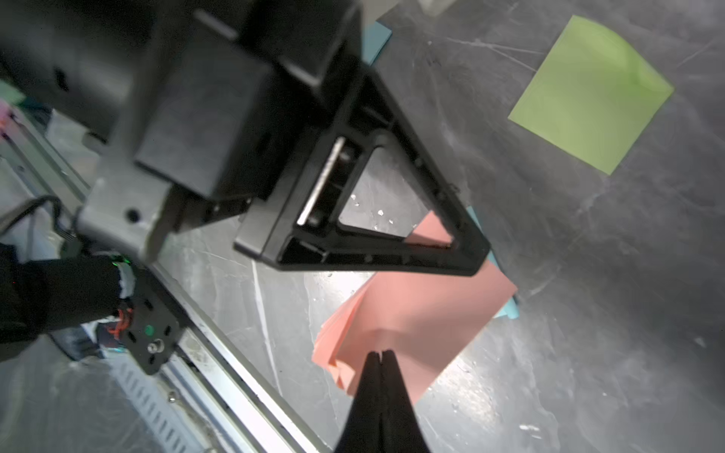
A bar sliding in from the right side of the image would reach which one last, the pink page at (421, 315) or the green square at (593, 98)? the pink page
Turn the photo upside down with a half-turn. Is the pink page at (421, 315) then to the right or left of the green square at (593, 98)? right
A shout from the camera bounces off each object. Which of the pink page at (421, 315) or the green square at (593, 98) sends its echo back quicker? the pink page
